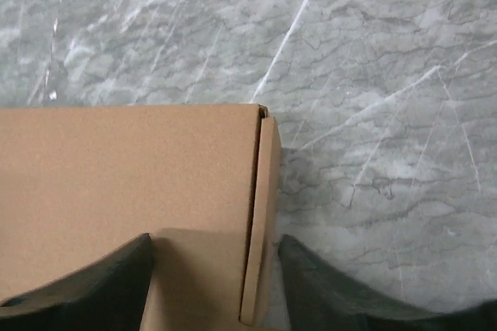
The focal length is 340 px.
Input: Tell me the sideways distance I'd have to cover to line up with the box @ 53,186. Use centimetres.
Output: 8.2 centimetres to the left.
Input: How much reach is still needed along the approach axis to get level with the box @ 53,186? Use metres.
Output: 0.031 metres.
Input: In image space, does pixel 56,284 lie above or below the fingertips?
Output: Below.
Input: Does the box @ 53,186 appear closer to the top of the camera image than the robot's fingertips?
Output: Yes.
